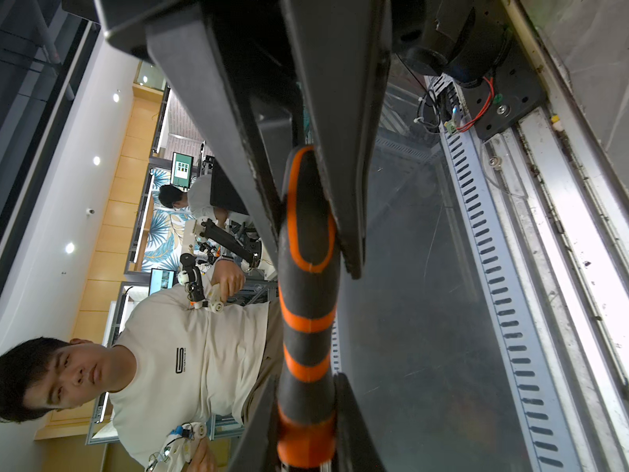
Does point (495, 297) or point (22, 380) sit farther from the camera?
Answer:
My answer is point (22, 380).
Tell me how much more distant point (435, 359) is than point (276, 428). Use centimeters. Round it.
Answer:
That's about 29 cm.
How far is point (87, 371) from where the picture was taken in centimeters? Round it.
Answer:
It's about 69 cm away.
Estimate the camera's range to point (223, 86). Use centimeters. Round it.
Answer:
Somewhere near 6 cm.
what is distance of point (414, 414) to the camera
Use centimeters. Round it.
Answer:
Its depth is about 38 cm.
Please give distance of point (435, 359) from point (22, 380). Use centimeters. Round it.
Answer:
Around 96 cm, point to point.
